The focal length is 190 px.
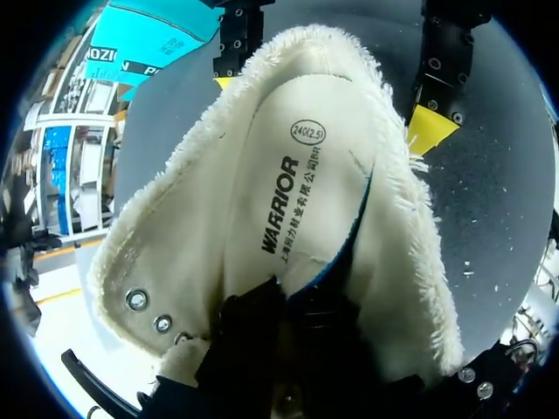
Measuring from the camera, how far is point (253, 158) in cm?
8.3

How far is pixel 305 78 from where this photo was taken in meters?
0.074

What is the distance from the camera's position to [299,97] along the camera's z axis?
7.7 centimetres

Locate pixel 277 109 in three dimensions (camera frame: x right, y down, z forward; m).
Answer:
(-0.004, -0.051, 0.080)

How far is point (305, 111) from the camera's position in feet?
0.256

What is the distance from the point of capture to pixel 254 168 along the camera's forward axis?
0.276 ft

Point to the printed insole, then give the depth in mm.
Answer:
(297, 175), 83 mm

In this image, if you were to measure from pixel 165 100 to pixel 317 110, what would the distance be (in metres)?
0.220

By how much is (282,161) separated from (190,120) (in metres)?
0.129

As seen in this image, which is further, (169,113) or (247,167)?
(169,113)

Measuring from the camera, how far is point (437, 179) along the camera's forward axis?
0.237ft

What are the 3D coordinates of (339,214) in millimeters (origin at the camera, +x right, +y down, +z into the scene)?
(24, 0, 79)

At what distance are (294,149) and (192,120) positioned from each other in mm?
129

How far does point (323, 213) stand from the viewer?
82 mm

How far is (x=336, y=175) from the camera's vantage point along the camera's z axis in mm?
78

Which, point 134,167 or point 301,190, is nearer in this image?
point 301,190

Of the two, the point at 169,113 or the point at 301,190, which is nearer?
the point at 301,190

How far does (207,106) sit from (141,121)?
0.622 ft
